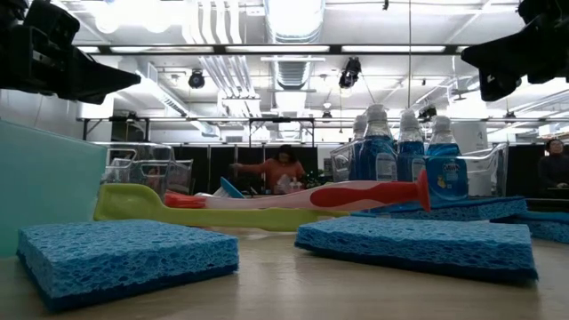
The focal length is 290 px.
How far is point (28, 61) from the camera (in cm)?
29.8
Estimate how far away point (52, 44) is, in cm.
37.4
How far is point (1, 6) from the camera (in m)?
0.366
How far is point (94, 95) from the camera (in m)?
0.400
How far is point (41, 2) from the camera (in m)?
0.357
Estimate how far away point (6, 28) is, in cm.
37.1
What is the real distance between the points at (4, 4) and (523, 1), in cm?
65.3
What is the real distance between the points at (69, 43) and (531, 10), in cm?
60.5
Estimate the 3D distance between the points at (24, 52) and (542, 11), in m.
0.579
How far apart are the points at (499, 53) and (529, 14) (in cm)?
9.1
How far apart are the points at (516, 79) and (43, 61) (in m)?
0.552
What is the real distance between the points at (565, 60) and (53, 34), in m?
0.604
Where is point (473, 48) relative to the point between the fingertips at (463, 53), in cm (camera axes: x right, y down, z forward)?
0.7, -0.4, -0.7
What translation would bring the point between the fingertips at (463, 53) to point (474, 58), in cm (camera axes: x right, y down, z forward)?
0.7, 0.8, -0.8
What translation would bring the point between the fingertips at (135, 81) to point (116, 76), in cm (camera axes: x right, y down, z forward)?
-1.8, -0.4, -1.3
